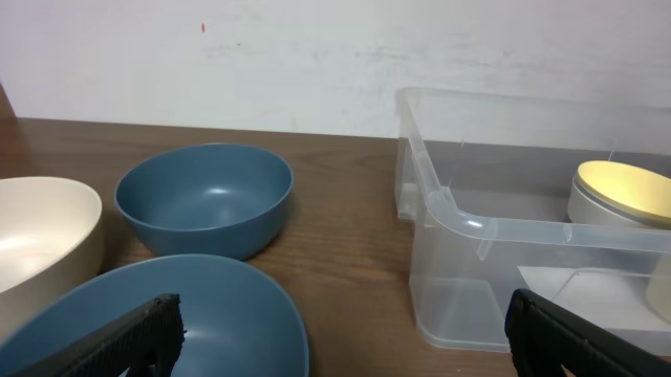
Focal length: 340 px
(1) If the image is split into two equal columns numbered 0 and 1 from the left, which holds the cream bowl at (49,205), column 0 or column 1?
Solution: Column 0.
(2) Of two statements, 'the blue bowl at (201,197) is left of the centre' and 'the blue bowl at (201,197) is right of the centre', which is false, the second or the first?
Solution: The second.
